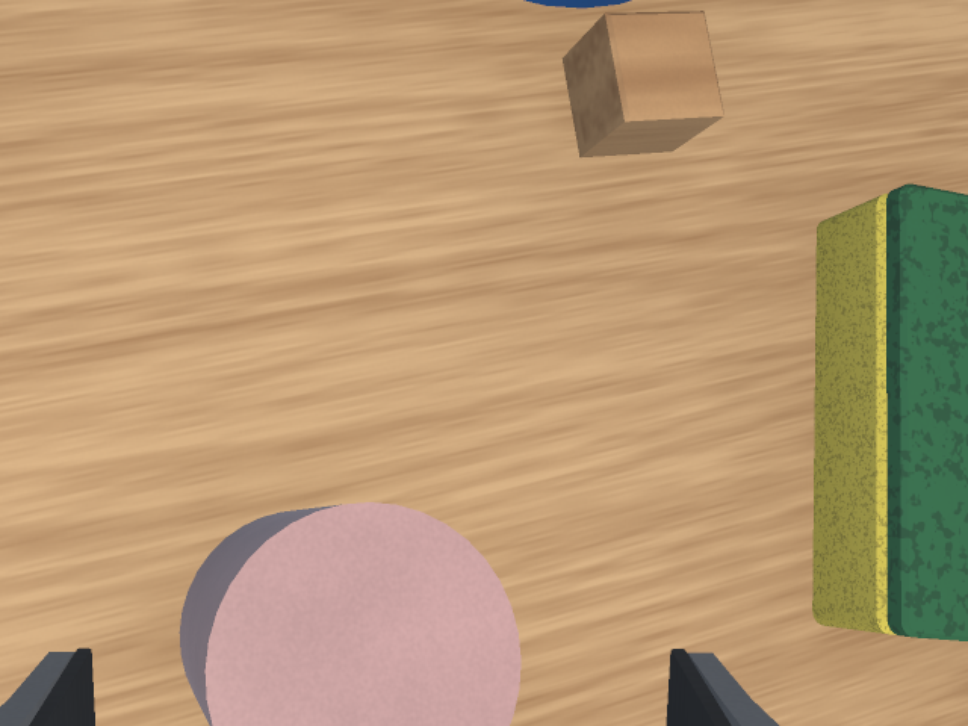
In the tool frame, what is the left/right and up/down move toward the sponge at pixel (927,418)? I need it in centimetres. 11.2 cm to the right, then 2.6 cm up.
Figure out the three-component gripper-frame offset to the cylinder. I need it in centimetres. 0.5 cm to the left, then 1.3 cm up, then 0.5 cm back.
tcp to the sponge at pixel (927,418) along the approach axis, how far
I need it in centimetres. Roughly 6.2 cm.
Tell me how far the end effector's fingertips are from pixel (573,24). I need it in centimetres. Roughly 16.0 cm.
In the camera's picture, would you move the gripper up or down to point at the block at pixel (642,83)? Up.
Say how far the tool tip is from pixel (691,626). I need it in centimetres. Roughly 9.7 cm.
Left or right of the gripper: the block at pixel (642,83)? Right.
